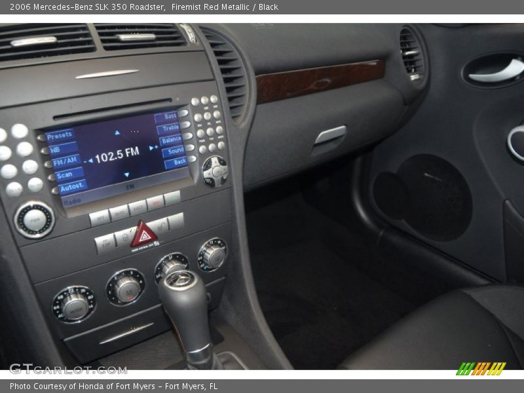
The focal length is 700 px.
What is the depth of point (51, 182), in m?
0.782
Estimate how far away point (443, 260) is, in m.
1.282
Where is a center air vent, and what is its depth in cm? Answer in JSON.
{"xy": [230, 72], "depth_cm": 93.4}
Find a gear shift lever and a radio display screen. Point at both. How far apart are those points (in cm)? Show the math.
Gear shift lever: at (188, 317), depth: about 81.0 cm
Radio display screen: at (116, 156), depth: about 81.6 cm
Difference across the image: about 20.4 cm
Depth difference = 81.6 - 81.0 = 0.6 cm
Total distance = sqrt(difference across the image^2 + depth difference^2) = sqrt(20.4^2 + 0.6^2) = 20.4 cm
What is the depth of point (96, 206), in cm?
80.8
